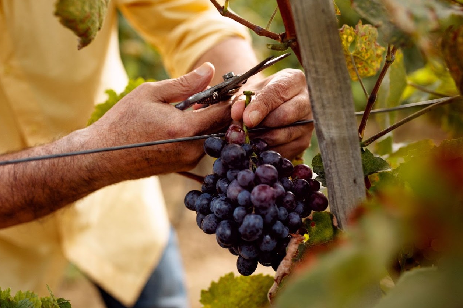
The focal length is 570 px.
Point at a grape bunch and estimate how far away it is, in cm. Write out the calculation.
Position in the image: (253, 199)
Opposite edges: (227, 131), (278, 264)
Size in pixels = √((278 - 227)² + (264 - 131)²) = 142 px
Real size ≈ 15.3 cm
Distance = focal length × real size / size in pixels = 570 × 15.3 / 142 = 61.4 cm
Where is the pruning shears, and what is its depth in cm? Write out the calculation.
Position in the image: (227, 86)
Opposite edges: (181, 109), (289, 53)
Size in pixels = √((289 - 181)² + (109 - 53)²) = 122 px
Real size ≈ 15.4 cm
Distance = focal length × real size / size in pixels = 570 × 15.4 / 122 = 72.0 cm
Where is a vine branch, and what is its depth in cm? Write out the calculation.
Position in the image: (375, 89)
Opposite edges: (358, 136), (393, 46)
Size in pixels = √((393 - 358)² + (136 - 46)²) = 97 px
Real size ≈ 11.0 cm
Distance = focal length × real size / size in pixels = 570 × 11.0 / 97 = 64.6 cm
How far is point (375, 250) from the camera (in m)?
0.396
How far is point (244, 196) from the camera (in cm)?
59.4
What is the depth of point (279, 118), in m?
0.762
